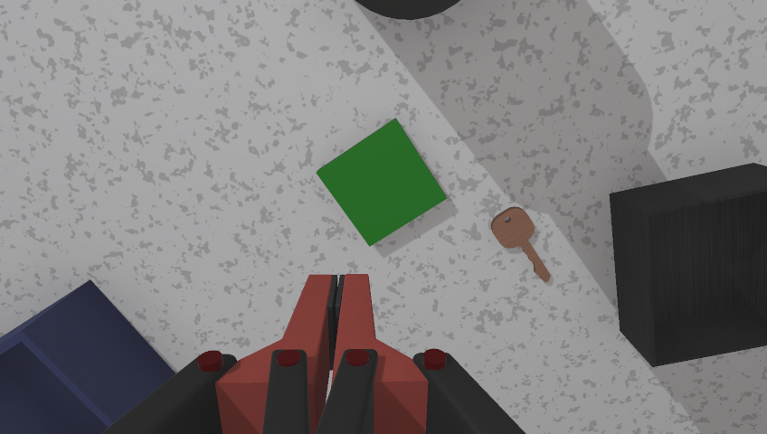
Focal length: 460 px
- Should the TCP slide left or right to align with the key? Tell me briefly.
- Easy: right.
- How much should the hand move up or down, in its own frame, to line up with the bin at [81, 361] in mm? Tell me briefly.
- Just 92 mm down.
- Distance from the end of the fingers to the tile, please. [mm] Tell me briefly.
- About 136 mm.
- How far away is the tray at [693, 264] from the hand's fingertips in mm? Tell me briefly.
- 251 mm, roughly.
